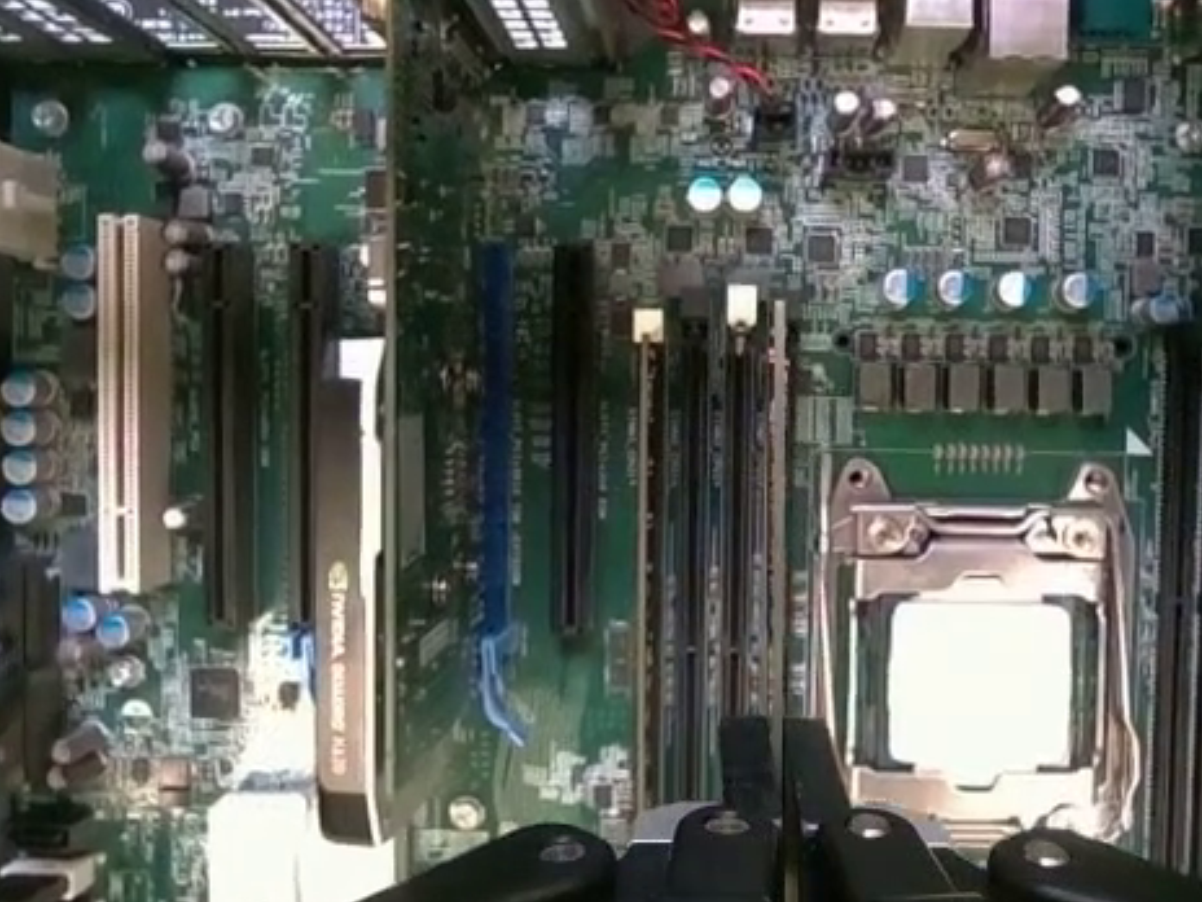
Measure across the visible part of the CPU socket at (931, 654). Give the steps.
Actual span: about 7.3 cm
Edge pixels: (819, 654), (1130, 654)
Span in the image = 1130 - 819 = 311 px
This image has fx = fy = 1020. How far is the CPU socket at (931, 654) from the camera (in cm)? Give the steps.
Distance from the camera = focal length * actual span / span in the image = 1020 * 7.3 / 311 = 23.9 cm
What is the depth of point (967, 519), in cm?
23.9
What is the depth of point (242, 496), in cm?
23.7
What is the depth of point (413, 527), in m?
0.184
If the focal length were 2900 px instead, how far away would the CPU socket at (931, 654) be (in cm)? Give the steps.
Distance from the camera = focal length * actual span / span in the image = 2900 * 7.3 / 311 = 68.1 cm
